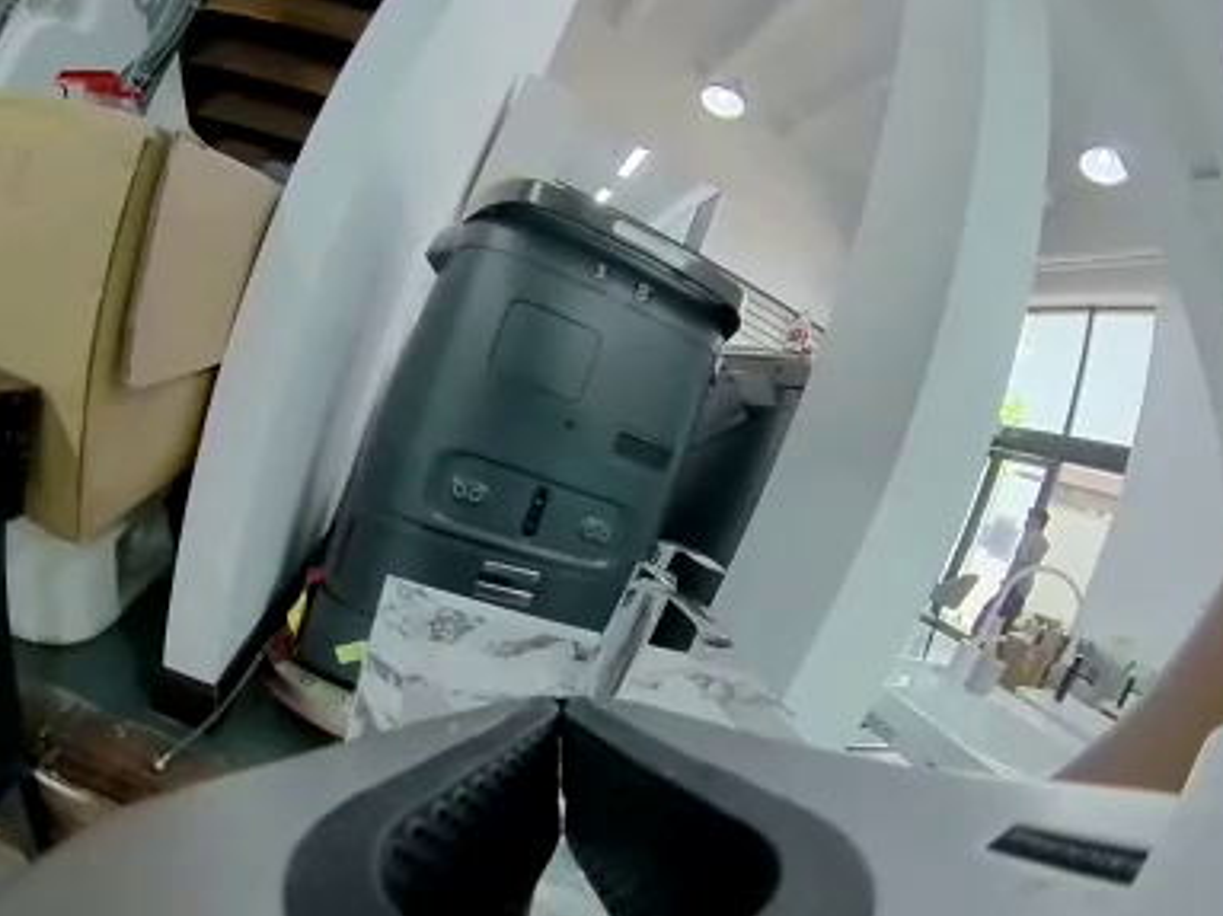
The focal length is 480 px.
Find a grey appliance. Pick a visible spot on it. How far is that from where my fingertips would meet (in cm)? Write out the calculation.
Where the fingertips would meet: pixel (586, 682), depth ≈ 11.0 cm
Grey appliance: pixel (538, 438), depth ≈ 76.4 cm
Ahead = object depth - fingertip depth = 76.4 - 11.0 = 65.4 cm
Right of the fingertips ≈ -3.3 cm
Down from the fingertips ≈ -8.9 cm
Straight-line distance = sqrt(ahead^2 + right^2 + down^2) = sqrt(65.4^2 + (-3.3)^2 + (-8.9)^2) = 66.1 cm
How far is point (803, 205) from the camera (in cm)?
480.1
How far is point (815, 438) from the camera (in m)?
0.711
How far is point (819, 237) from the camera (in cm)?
487.8
